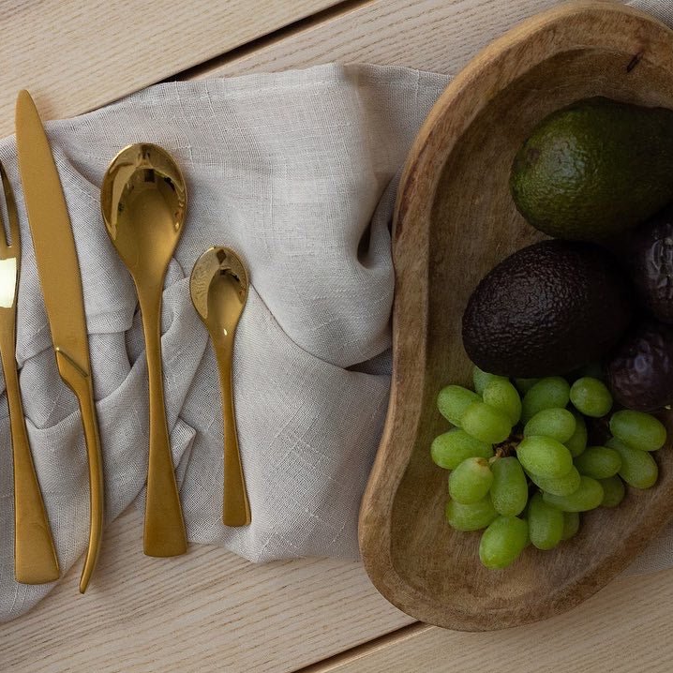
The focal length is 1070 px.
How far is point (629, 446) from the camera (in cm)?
51.0
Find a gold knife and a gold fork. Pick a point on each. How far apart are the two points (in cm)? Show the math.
Gold knife: pixel (60, 292), depth ≈ 50.5 cm
Gold fork: pixel (3, 321), depth ≈ 50.4 cm
Difference across the image ≈ 3.0 cm
Depth difference = 50.5 - 50.4 = 0.1 cm
Straight-line distance = sqrt(difference across the image^2 + depth difference^2) = sqrt(3.0^2 + 0.1^2) = 3.0 cm
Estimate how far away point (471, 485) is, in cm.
48.6
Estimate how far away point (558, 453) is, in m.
0.476
